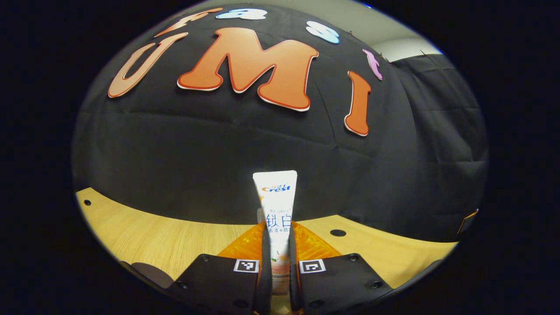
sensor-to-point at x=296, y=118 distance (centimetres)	38.0
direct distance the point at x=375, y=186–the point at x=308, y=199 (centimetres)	42.9
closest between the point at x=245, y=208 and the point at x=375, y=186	point at x=245, y=208
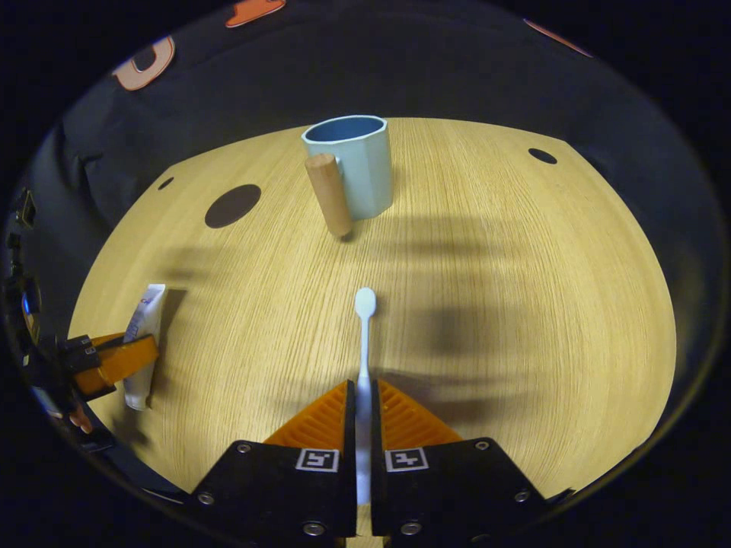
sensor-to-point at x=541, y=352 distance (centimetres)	14.0
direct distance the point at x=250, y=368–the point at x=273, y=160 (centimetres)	36.4
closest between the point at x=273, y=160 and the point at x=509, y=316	point at x=509, y=316
